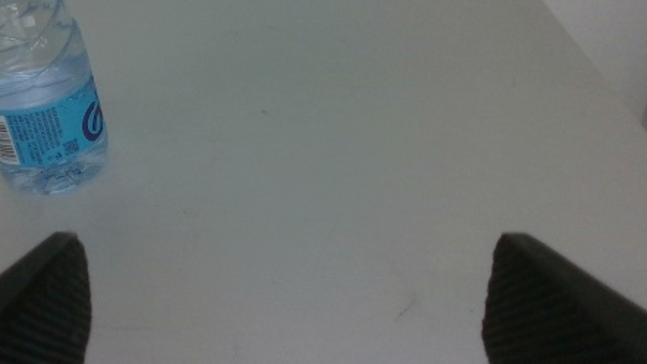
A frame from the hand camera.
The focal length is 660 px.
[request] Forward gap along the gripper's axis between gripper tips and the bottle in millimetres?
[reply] 225 mm
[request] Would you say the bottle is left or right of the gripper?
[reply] left
